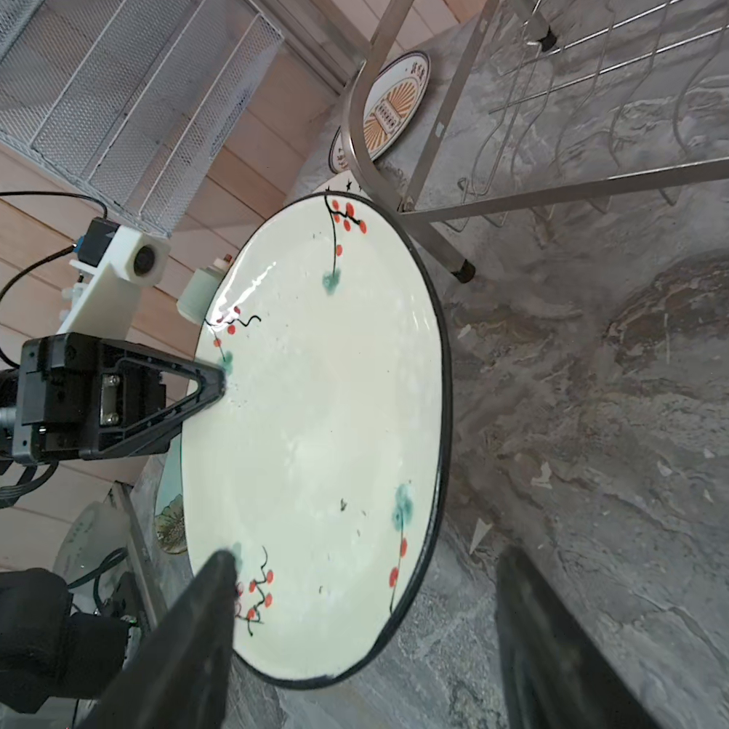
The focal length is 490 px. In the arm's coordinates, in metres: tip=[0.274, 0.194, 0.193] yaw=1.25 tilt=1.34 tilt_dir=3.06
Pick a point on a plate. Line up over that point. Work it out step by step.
Plate: pixel (317, 456)
Spot straight below the gripper: (692, 685)
Offset right in the image ≈ -0.079 m
Offset up in the image ≈ 0.073 m
Image right, in the arm's axes = (cos(yaw), sin(yaw)) = (cos(1.25), sin(1.25)) = (0.315, 0.949)
Image up, in the arm's axes = (-sin(yaw), cos(yaw)) = (-0.949, 0.315)
Move = offset right × image right + offset up × image up = -0.079 × (0.315, 0.949) + 0.073 × (-0.949, 0.315) = (-0.094, -0.052) m
Target = tip + move = (0.274, 0.194) + (-0.094, -0.052) = (0.180, 0.142) m
Length of the move = √((-0.094)² + (-0.052)²) = 0.107 m
Already lined up (within 0.02 m)? 0.107 ≥ 0.02, so no
